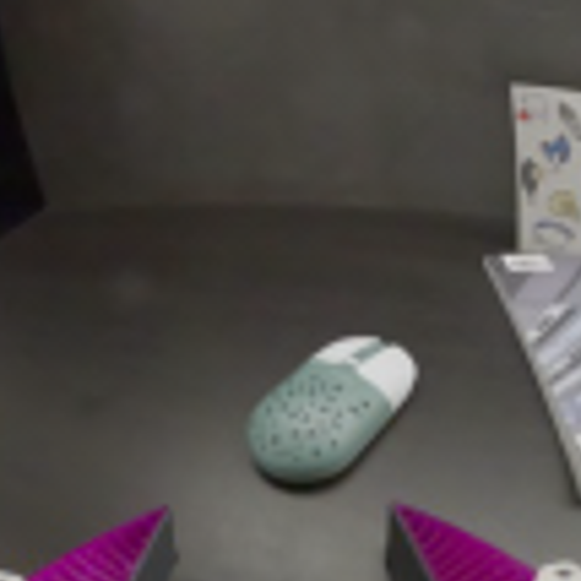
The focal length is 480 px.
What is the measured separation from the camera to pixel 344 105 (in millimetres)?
469

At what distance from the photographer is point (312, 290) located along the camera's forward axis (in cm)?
38.6

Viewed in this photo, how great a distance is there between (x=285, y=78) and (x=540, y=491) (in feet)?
1.476

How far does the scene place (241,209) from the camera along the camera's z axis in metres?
0.575

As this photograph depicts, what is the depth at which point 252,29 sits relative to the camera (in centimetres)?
46.1

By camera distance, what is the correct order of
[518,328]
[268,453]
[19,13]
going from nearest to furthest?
[268,453] < [518,328] < [19,13]

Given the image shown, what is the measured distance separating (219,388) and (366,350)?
0.095m

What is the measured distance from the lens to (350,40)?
43.1 centimetres

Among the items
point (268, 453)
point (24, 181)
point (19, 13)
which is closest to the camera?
point (268, 453)

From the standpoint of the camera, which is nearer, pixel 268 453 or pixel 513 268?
pixel 268 453

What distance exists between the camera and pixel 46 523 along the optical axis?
0.209 metres

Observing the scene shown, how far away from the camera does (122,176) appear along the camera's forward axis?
2.074 feet

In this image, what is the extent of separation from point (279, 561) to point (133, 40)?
1.907 ft

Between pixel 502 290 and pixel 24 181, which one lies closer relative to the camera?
pixel 502 290

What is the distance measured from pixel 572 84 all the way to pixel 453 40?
0.404ft

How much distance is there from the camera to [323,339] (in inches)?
12.91

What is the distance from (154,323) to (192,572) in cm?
22.4

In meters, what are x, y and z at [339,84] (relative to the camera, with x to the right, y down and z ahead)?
(0.052, -0.215, 0.459)

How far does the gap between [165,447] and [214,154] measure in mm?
399

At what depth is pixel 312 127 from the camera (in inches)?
19.57

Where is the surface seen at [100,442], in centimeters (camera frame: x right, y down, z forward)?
(-11.5, 9.1, 26.1)

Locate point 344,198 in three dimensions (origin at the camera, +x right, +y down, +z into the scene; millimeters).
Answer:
(61, -104, 524)

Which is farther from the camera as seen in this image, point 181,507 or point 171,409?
point 171,409
